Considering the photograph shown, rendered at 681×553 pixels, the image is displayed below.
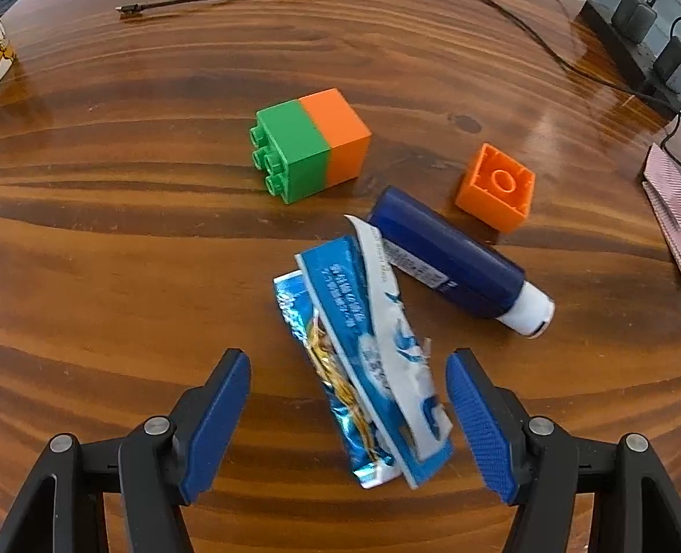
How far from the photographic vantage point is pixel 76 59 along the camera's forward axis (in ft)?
0.564

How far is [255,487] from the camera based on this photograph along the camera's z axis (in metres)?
0.115

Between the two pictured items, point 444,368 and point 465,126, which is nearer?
point 444,368

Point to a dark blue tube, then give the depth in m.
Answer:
(454, 260), 0.129 m

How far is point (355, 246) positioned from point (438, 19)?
0.806 feet

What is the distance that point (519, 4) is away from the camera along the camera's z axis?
0.287 metres

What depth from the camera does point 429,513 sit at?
11.9cm

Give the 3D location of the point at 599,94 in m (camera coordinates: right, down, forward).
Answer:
(0.254, -0.175, 0.245)

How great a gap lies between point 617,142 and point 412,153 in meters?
0.213

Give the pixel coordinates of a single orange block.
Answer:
[495, 187]

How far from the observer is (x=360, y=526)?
115 millimetres

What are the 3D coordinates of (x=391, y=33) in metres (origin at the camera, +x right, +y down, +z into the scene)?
(0.037, -0.175, 0.212)

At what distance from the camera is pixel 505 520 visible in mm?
120

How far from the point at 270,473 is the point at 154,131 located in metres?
0.172

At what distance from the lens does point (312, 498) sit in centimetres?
11.7

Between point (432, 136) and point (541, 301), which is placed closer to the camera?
point (541, 301)

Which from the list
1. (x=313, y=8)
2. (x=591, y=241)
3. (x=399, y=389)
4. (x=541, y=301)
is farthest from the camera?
(x=313, y=8)

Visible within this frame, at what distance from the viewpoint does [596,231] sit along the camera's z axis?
180 mm

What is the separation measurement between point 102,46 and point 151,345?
22.9cm
